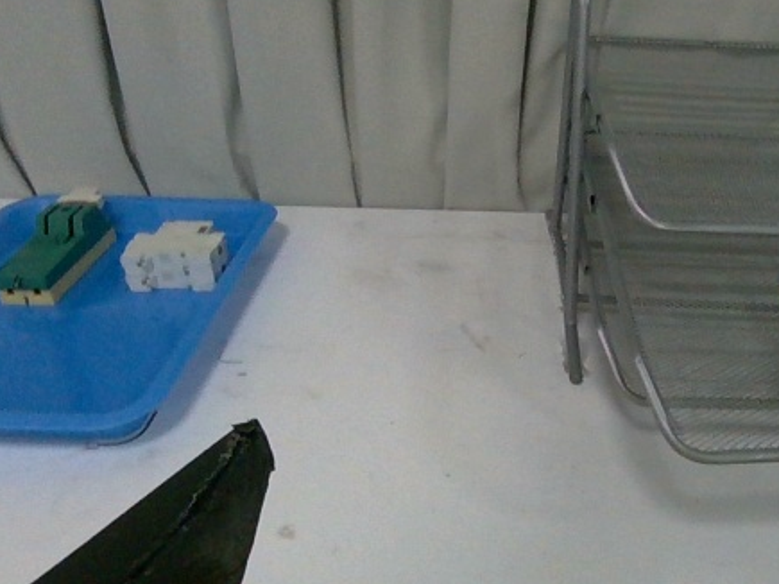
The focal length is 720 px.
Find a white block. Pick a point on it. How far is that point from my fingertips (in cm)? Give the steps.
Where the fingertips would meet: at (546, 432), depth ≈ 10.2 cm
White block: at (176, 257), depth ≈ 58.3 cm
Forward = object depth - fingertip depth = 58.3 - 10.2 = 48.1 cm
Right of the fingertips ≈ -26.0 cm
Down from the fingertips ≈ -4.1 cm
Total distance = sqrt(forward^2 + right^2 + down^2) = sqrt(48.1^2 + (-26.0)^2 + (-4.1)^2) = 54.8 cm
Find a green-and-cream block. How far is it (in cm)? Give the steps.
Position in the image: (51, 249)
Edge pixels: (8, 304), (101, 202)
Size in the image = sqrt((101 - 8)^2 + (304 - 202)^2) = 138 px
Actual size ≈ 12.3 cm
Depth = focal length * actual size / size in the image = 720 * 12.3 / 138 = 64.2 cm
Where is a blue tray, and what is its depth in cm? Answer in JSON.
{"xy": [70, 344], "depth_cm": 54.0}
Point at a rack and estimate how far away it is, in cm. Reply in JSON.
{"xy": [772, 129], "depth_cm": 68.0}
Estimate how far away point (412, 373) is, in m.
0.521
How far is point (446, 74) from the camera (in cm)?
66.1
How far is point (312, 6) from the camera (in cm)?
62.1
